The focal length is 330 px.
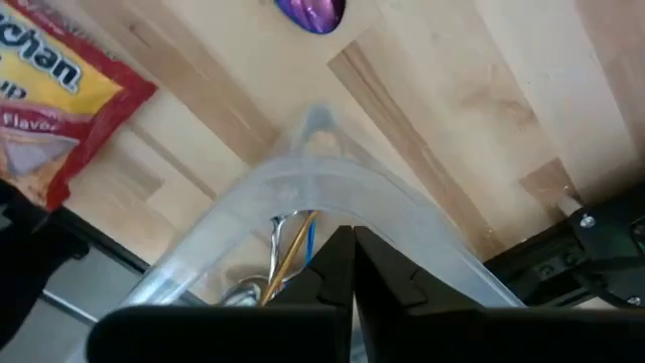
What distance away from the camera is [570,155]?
23.9 centimetres

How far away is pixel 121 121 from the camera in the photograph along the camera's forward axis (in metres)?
0.216

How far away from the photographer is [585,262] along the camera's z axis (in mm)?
255

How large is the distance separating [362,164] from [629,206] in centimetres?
19.5

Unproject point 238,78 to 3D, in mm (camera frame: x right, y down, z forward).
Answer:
(-56, -69, 214)

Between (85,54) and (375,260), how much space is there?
0.198 m

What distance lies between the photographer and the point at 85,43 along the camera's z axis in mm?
183

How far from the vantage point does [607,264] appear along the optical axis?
243 millimetres

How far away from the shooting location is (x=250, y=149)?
0.239 meters

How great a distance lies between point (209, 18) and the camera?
0.645 feet

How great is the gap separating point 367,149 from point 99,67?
0.564 ft

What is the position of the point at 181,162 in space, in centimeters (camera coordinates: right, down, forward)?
(-10.6, -1.6, 24.4)

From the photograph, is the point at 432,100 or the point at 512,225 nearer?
the point at 432,100

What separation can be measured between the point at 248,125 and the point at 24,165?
0.136m

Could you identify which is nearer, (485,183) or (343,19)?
(343,19)

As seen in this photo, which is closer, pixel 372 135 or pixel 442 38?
pixel 442 38

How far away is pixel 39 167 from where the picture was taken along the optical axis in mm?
202
